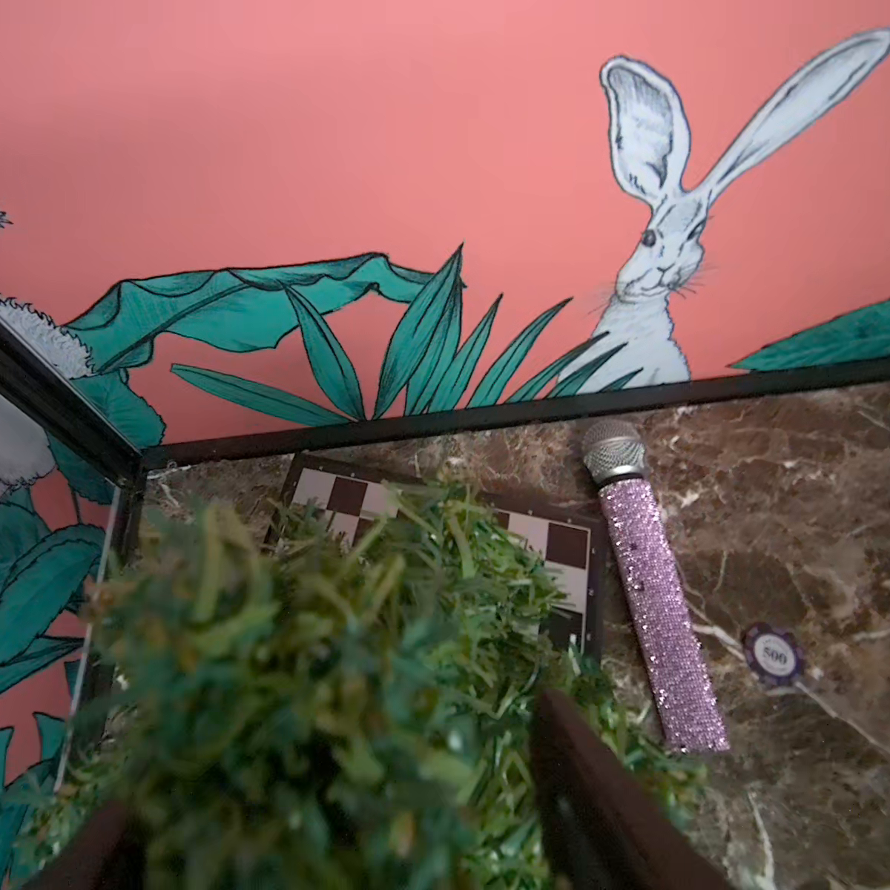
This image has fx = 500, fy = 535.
1. Is the poker chip located at (773,654) less than 90 centimeters from the gripper's fingertips?
A. No
B. Yes
B
